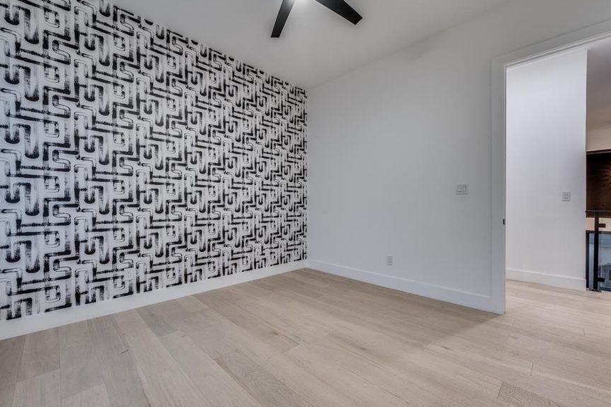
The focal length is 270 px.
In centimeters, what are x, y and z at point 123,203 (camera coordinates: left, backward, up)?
(166, -244, 0)

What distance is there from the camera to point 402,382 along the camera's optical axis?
143 centimetres

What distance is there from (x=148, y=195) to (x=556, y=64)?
5.00 metres

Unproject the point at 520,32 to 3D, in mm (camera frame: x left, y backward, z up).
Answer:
(-1848, -2296, 1471)

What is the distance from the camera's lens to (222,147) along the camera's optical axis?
125 inches

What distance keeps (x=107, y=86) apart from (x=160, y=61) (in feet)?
1.92

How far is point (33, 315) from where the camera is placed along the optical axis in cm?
202

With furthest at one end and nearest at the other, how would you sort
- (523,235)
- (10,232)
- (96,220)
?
(523,235)
(96,220)
(10,232)

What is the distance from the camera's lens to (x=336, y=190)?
149 inches

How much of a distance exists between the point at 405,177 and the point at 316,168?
4.77 feet

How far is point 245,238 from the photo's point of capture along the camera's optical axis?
3378mm

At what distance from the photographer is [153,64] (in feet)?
8.69

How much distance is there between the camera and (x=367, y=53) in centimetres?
314

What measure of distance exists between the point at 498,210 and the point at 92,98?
3679 mm

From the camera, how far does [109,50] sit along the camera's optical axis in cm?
239

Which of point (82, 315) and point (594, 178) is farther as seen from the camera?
point (594, 178)

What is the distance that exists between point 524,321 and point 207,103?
3.72 metres

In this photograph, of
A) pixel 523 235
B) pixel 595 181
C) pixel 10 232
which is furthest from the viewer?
pixel 595 181

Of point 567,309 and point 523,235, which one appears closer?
point 567,309

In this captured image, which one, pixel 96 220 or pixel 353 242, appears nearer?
pixel 96 220

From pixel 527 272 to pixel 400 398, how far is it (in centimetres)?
322

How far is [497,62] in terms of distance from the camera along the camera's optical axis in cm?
240

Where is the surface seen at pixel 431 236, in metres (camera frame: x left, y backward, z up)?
(-1.34, -2.82, -0.35)
